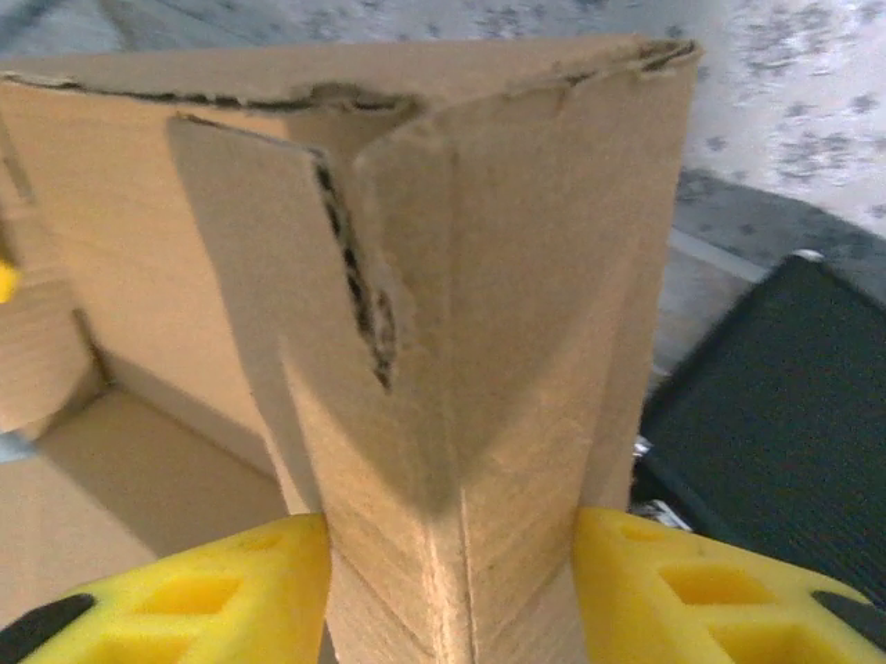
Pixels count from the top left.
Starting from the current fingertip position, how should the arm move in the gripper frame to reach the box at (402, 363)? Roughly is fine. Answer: Left: 1cm, then up: 5cm, then back: 2cm.
